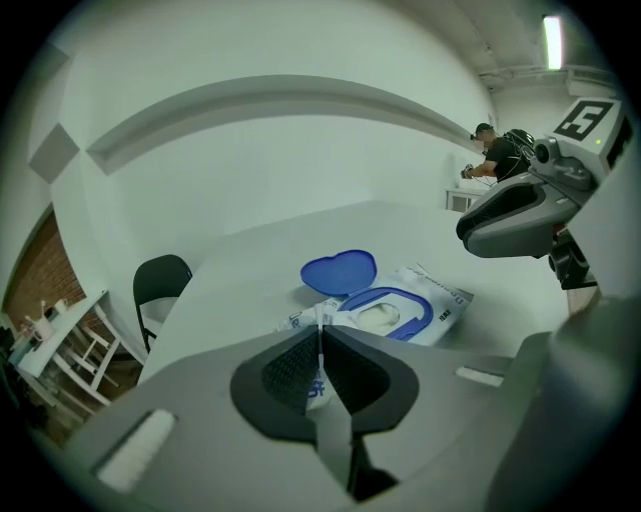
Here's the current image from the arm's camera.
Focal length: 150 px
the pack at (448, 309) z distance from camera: 125 mm
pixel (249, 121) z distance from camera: 572 mm
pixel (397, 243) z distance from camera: 333 mm
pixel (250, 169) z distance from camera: 663 mm
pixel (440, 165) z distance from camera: 1156 mm
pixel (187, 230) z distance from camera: 632 mm
